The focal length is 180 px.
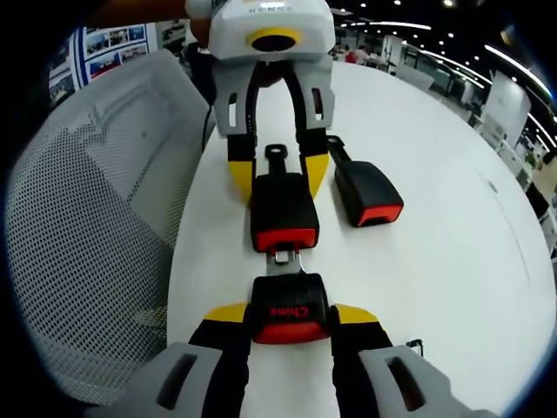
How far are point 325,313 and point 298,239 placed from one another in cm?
6.0

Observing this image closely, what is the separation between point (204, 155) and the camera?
0.776 ft

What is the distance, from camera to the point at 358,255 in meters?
0.152

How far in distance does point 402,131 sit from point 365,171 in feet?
0.831

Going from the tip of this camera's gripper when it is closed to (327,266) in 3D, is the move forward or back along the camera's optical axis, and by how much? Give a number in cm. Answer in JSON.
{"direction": "forward", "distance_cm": 2.1}

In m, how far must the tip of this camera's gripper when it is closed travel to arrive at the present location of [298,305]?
0.023

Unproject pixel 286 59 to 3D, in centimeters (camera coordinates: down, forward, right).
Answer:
(-12.0, 10.5, 0.2)

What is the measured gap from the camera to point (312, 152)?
15.6 cm

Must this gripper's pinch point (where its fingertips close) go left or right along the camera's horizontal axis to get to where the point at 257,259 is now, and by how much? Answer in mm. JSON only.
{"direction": "left", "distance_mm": 26}

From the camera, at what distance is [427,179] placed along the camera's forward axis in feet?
0.712

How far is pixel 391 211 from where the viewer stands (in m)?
0.151

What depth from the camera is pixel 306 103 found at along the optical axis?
0.430ft

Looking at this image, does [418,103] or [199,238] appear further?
[418,103]

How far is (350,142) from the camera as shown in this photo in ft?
0.845

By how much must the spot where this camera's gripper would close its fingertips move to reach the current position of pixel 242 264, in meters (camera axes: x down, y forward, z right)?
(-0.021, 0.022, -0.039)

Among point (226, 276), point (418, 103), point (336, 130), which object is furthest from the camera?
point (418, 103)

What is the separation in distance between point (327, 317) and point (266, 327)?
3.8cm

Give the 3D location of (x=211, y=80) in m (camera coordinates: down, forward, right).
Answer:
(-0.108, 0.111, -0.058)

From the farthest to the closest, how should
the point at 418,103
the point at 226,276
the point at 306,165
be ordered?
the point at 418,103 → the point at 306,165 → the point at 226,276

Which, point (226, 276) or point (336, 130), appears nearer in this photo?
point (226, 276)

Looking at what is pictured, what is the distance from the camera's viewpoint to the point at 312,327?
0.321ft

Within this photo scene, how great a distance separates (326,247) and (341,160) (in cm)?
11.4

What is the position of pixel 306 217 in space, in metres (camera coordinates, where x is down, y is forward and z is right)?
(0.002, 0.141, 0.017)

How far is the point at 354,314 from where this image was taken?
88 mm

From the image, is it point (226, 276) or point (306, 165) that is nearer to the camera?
point (226, 276)

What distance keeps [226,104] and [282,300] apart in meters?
0.151

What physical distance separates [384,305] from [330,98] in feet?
0.587
